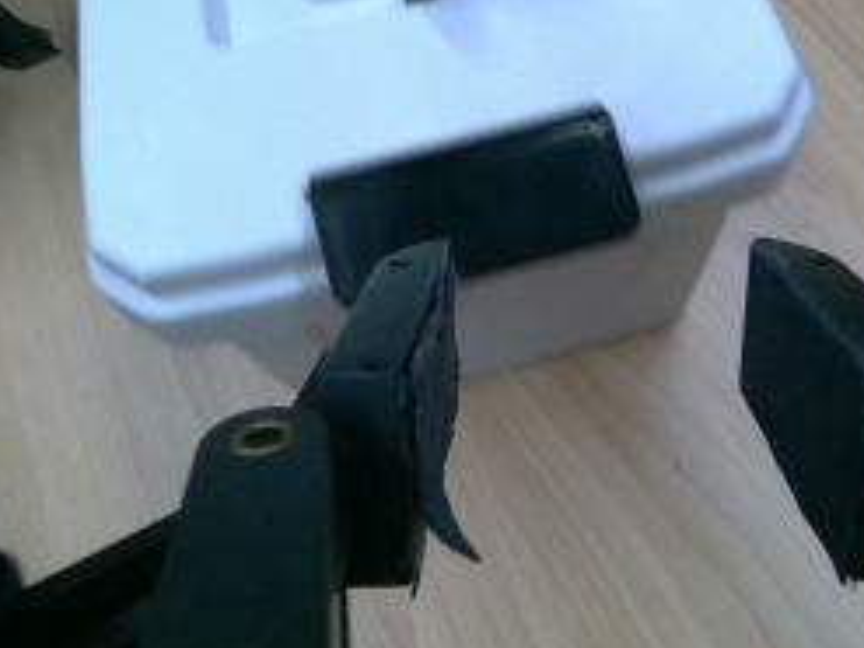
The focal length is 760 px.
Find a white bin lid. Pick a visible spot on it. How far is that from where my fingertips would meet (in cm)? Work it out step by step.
Where the fingertips would meet: pixel (597, 289), depth ~ 11.2 cm
White bin lid: pixel (274, 78), depth ~ 18.8 cm
Ahead = object depth - fingertip depth = 18.8 - 11.2 = 7.6 cm
Right of the fingertips ~ -7.4 cm
Down from the fingertips ~ -4.7 cm
Distance = sqrt(ahead**2 + right**2 + down**2) = sqrt(7.6**2 + (-7.4)**2 + (-4.7)**2) = 11.6 cm
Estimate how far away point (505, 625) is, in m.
0.258
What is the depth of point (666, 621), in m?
0.256
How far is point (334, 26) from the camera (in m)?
0.195
